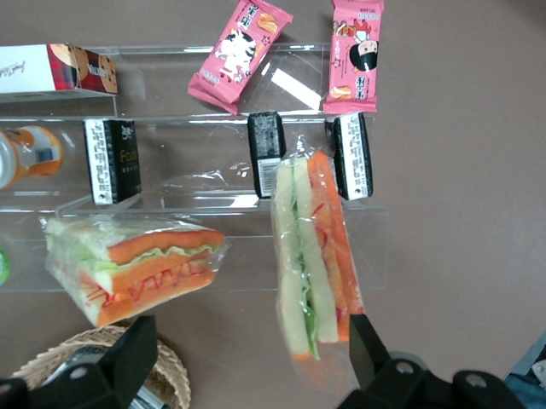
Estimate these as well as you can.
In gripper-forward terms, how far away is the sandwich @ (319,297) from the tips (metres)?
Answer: 0.050 metres.
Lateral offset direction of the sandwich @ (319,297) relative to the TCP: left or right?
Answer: Right.
